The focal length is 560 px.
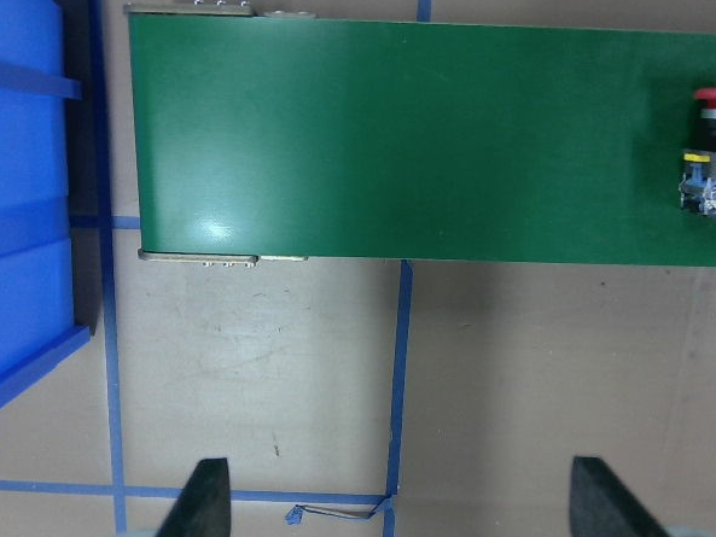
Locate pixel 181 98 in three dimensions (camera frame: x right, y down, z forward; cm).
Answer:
(-11.2, -10.8, 35.7)

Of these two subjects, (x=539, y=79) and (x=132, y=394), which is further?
(x=132, y=394)

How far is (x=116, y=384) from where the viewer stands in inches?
18.61

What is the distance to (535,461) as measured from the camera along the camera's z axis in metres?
0.490

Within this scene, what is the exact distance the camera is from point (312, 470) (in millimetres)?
491

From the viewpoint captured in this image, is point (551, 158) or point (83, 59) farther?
point (83, 59)

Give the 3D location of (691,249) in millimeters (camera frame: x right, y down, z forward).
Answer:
(225, -13, 376)

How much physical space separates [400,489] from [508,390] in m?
0.131

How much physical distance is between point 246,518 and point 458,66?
0.414m

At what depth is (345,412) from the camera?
0.479m

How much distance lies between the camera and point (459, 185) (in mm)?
369

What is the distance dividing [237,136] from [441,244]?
0.497 feet

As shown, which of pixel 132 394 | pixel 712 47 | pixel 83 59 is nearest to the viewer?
pixel 712 47

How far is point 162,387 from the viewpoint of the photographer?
0.474 meters

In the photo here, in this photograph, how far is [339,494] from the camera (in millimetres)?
496

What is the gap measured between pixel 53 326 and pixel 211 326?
115mm

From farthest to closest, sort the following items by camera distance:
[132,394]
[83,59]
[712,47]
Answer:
1. [132,394]
2. [83,59]
3. [712,47]

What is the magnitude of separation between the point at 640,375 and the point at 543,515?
153mm

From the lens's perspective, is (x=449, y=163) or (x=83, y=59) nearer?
(x=449, y=163)

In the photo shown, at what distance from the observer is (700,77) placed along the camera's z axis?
35.4cm

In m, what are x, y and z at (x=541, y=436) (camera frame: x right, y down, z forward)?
(0.159, 0.146, 0.485)

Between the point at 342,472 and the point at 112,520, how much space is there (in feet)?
0.691

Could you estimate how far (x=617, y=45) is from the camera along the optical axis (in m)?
0.350
